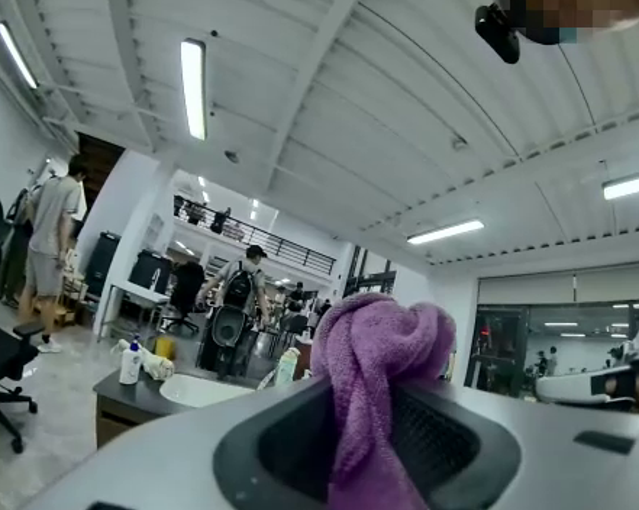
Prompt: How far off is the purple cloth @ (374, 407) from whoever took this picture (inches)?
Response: 3.0 in

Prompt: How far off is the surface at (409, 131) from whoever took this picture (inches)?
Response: 67.9 in

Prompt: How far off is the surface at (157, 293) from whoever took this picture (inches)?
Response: 106.5 in

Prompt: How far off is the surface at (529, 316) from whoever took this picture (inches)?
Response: 98.0 in

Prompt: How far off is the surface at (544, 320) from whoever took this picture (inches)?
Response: 89.0 in

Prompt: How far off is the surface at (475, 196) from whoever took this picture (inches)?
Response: 82.4 in

